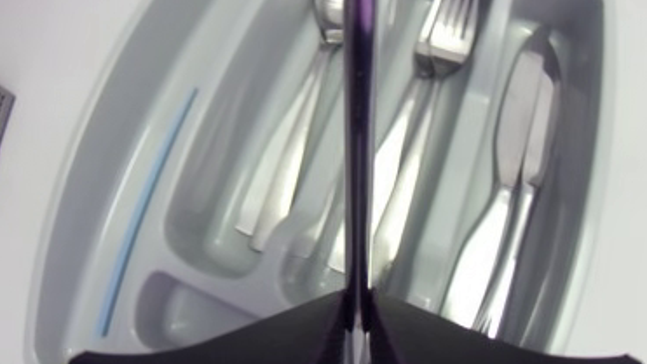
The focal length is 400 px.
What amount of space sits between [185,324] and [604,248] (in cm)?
24.2

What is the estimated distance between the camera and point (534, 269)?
0.178 m

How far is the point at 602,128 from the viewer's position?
15.1cm

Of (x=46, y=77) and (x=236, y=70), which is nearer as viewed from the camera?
(x=236, y=70)

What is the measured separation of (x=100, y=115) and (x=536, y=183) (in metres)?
0.260

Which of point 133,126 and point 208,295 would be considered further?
point 133,126

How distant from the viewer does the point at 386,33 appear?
21.2cm

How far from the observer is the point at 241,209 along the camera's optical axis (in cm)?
22.5

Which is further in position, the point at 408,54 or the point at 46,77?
the point at 46,77

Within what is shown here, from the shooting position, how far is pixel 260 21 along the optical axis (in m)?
0.208

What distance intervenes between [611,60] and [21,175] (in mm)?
435

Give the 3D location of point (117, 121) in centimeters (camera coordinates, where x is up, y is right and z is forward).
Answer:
(4.0, -13.4, 23.1)

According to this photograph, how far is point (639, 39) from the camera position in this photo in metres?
0.217

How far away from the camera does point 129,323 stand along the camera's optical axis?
175 mm

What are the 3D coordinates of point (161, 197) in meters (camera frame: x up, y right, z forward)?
(-0.007, -0.081, 0.185)

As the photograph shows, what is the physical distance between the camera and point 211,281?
6.73 inches

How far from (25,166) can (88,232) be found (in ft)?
0.423
